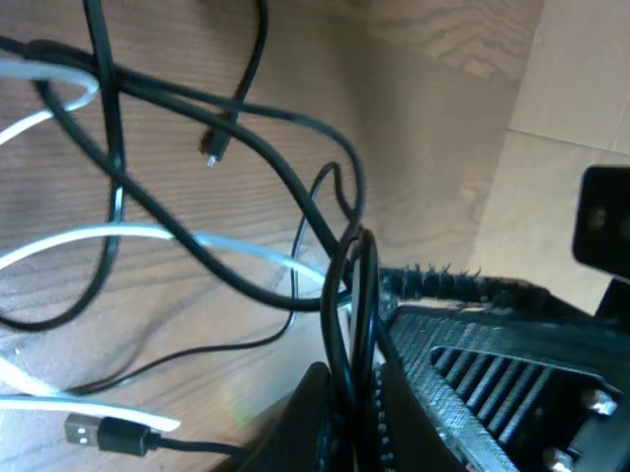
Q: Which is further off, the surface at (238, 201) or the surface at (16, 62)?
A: surface at (238, 201)
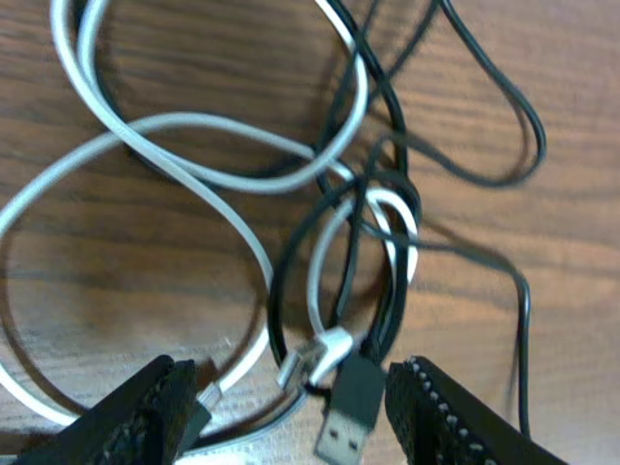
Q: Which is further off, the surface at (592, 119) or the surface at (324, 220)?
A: surface at (592, 119)
